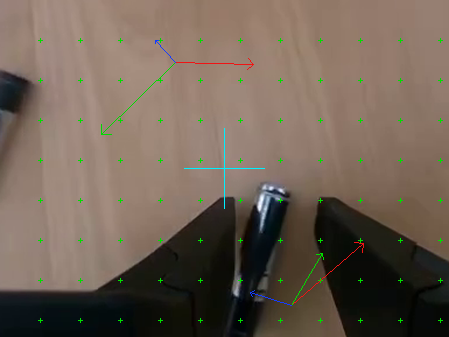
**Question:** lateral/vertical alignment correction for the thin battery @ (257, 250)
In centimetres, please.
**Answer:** left 0.8, then down 0.3

